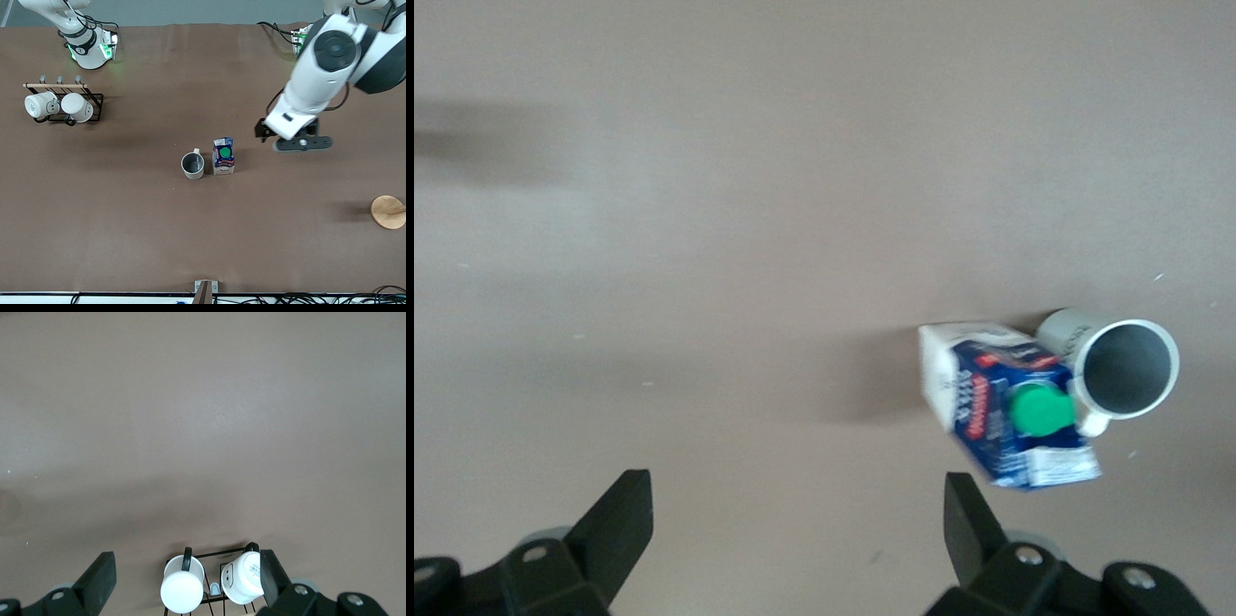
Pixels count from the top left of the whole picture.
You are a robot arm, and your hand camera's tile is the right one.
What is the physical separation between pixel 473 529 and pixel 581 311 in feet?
0.885

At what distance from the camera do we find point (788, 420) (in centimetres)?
50.8

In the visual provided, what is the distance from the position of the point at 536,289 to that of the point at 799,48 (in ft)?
1.130

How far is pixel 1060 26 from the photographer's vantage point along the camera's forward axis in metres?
0.454

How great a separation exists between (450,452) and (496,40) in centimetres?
41.0

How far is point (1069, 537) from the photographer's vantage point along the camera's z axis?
20.79 inches

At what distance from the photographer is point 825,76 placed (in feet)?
1.510

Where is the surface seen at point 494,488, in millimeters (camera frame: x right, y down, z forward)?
(-352, 184, 518)

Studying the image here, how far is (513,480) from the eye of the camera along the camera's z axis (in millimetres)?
517

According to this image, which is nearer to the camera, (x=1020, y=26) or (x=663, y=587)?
(x=1020, y=26)

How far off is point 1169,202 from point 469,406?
72.7cm

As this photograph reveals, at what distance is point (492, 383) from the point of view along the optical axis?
19.76 inches

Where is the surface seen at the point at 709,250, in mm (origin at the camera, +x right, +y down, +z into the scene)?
(-117, -61, 483)

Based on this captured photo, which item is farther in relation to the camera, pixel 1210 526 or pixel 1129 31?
pixel 1210 526

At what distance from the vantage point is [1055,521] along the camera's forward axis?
525mm

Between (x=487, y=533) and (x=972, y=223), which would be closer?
(x=972, y=223)

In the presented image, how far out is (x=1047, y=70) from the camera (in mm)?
460
